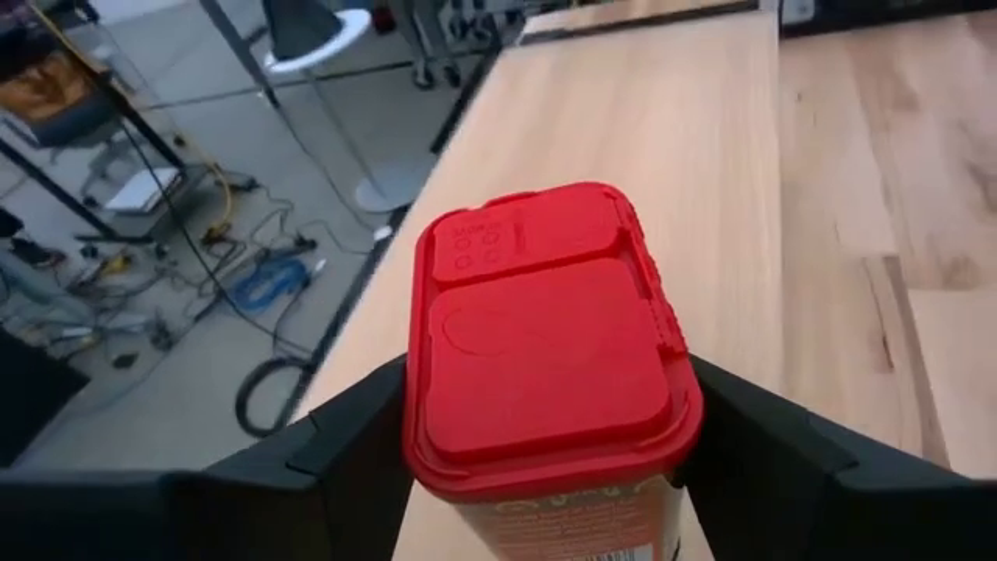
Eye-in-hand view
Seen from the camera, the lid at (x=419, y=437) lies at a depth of 8.3 cm.
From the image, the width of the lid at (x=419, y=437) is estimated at 4.8 cm.
